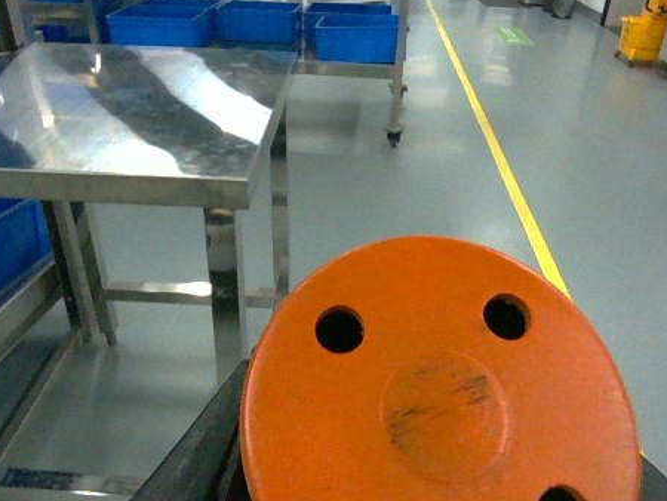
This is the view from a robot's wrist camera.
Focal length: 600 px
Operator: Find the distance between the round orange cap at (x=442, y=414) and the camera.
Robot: 67 millimetres
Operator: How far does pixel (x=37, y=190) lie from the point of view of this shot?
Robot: 691 millimetres
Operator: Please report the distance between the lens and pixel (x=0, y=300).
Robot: 1315 millimetres
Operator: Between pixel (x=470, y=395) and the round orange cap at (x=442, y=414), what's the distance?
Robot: 4 millimetres
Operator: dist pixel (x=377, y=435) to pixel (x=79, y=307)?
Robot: 1582 millimetres
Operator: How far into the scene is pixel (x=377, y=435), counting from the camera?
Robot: 67 millimetres
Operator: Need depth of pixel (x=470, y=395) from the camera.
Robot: 67 millimetres
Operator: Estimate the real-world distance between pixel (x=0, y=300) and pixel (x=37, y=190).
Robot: 760 millimetres
